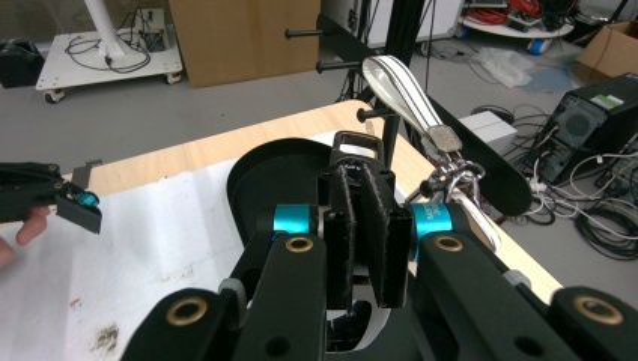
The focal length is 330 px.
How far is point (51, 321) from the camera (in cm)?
28.6
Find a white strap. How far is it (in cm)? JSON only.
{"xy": [404, 86], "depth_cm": 18.9}
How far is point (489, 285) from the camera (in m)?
0.057
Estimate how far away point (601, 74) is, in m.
1.871
